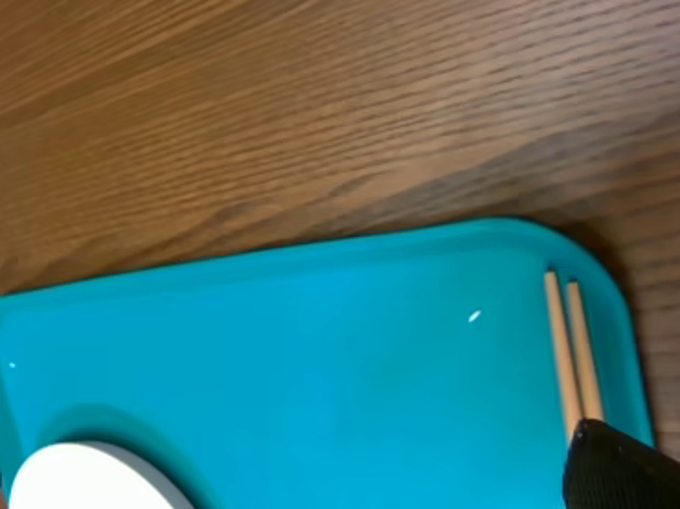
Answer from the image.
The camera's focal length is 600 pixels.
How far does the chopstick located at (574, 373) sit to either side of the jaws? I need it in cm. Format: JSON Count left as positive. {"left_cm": -12.0}
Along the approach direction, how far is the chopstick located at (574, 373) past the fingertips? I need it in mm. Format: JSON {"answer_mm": 125}
